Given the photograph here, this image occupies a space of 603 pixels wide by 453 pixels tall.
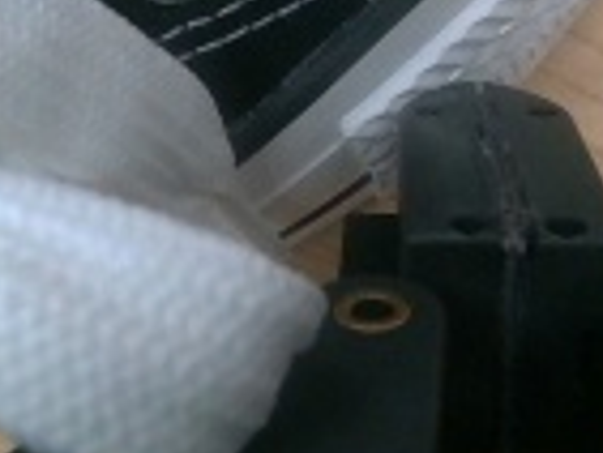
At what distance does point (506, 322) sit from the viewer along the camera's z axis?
3.11 inches

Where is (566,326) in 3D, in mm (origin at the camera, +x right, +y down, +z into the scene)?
(23, 8, 79)

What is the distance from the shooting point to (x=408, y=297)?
75 mm

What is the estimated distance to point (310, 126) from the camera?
0.10 metres

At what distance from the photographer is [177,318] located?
2.17 inches

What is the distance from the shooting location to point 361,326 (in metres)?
0.07

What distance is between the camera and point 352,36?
0.315ft

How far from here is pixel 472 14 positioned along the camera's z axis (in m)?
0.10

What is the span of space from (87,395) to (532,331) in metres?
0.04

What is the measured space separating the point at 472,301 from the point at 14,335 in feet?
0.13

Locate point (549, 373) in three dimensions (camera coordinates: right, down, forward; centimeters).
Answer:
(2.2, 1.3, 8.1)

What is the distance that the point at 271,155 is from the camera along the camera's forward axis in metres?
0.10

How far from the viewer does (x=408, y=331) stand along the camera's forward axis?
71 millimetres

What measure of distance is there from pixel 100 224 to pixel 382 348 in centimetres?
2.5

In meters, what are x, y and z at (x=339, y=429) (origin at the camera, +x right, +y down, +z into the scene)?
(0.003, 0.013, 0.062)
